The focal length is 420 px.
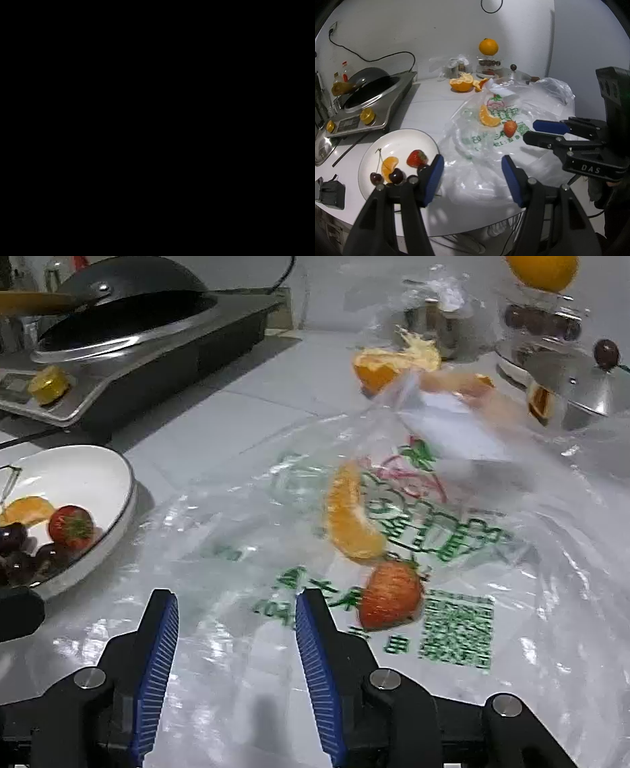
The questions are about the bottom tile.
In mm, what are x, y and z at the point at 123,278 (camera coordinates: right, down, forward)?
(-257, -333, 474)

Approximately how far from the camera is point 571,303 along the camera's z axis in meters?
0.39

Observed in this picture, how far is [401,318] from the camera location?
0.52m

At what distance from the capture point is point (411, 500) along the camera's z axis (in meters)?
0.28

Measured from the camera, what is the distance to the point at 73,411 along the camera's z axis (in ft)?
1.01

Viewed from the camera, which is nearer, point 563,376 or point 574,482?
point 574,482

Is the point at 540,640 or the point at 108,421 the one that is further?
the point at 108,421

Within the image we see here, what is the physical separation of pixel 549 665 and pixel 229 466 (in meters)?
0.23

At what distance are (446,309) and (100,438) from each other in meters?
0.44

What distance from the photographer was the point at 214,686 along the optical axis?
0.19m

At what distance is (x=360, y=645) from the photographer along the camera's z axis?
0.325ft

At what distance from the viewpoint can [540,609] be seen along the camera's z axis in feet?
0.71

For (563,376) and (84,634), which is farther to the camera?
(563,376)

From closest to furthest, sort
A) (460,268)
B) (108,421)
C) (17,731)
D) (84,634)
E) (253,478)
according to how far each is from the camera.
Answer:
(17,731) → (84,634) → (253,478) → (108,421) → (460,268)

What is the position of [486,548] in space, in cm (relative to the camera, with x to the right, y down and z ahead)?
(11.4, 2.5, 25.8)

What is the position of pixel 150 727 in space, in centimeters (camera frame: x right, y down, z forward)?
(-3.2, 4.6, 7.3)

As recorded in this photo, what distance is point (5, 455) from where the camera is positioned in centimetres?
39.0

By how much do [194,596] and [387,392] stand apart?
17.4 centimetres

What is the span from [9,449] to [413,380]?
462 millimetres

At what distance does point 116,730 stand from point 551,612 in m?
0.23

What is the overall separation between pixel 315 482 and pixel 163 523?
0.333 ft

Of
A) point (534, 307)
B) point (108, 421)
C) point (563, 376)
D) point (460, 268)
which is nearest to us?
point (563, 376)

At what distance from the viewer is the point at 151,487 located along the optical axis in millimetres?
329
